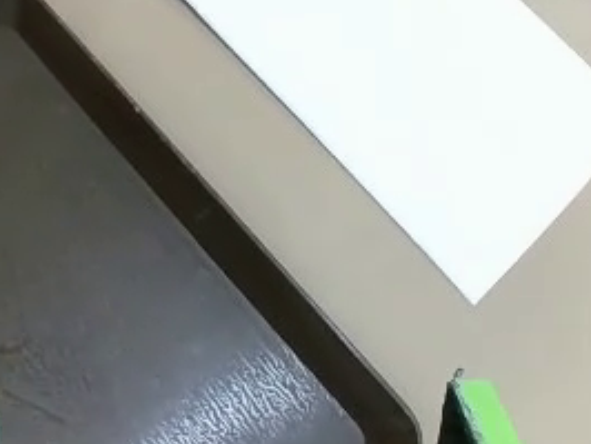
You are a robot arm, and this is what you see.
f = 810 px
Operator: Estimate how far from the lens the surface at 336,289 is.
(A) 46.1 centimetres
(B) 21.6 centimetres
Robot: (A) 46.1 centimetres
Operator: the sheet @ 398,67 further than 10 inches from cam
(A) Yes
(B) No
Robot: (A) Yes
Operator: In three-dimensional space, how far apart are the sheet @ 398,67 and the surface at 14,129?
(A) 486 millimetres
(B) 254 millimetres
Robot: (B) 254 millimetres
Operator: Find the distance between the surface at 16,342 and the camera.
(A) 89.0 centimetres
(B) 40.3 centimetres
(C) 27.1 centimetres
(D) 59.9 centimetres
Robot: (B) 40.3 centimetres
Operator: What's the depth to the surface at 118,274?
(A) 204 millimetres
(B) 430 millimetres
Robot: (B) 430 millimetres
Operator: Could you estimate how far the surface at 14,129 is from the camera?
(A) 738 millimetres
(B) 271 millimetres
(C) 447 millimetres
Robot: (C) 447 millimetres
